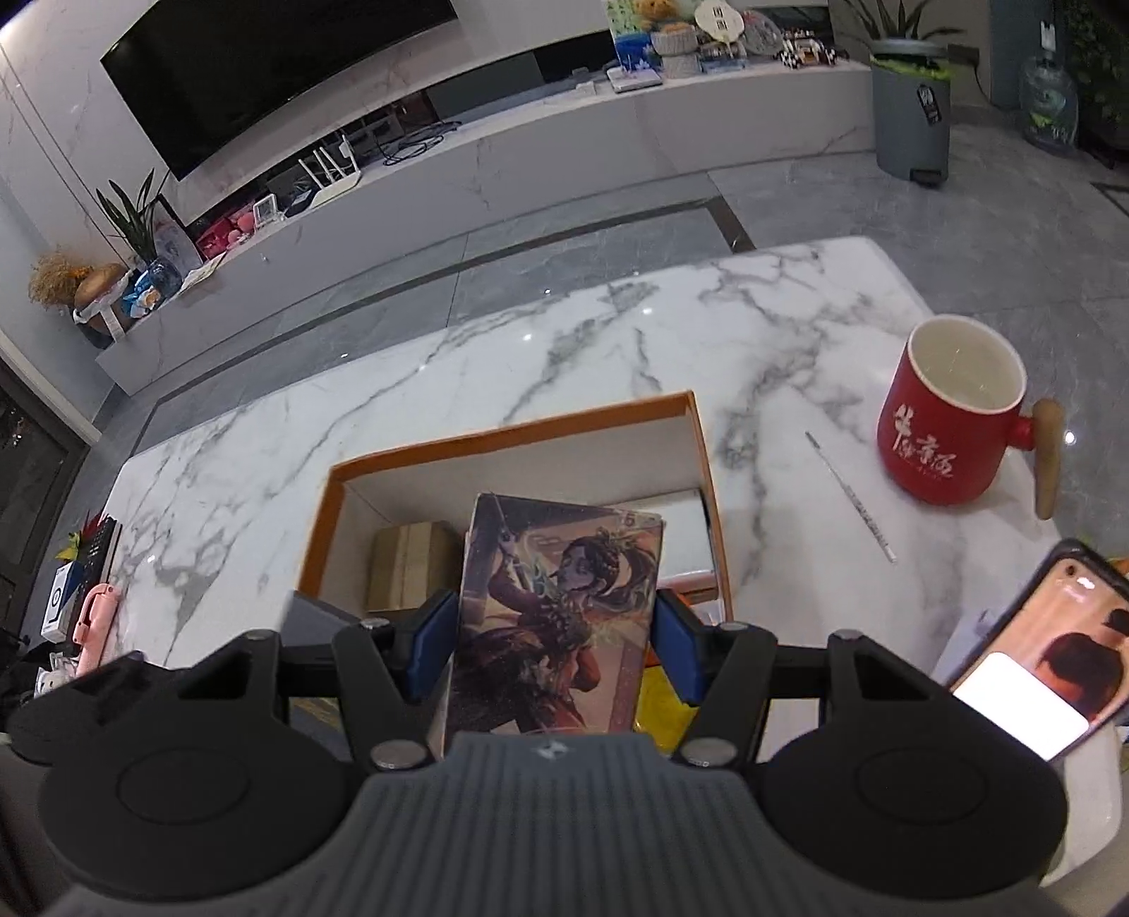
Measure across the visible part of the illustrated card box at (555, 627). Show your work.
Physical span ~ 4.6 cm
Opposite edges: (461, 616), (647, 638)
Apparent span = sqrt((647 - 461)**2 + (638 - 616)**2) = 187 px
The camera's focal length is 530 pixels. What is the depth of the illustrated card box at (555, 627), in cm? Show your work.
Depth = focal length * physical span / apparent span = 530 * 4.6 / 187 = 13.0 cm
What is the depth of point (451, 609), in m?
0.12
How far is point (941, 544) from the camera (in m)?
0.27
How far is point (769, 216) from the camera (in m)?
1.18
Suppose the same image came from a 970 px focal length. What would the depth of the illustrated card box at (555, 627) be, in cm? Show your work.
Depth = focal length * physical span / apparent span = 970 * 4.6 / 187 = 23.9 cm
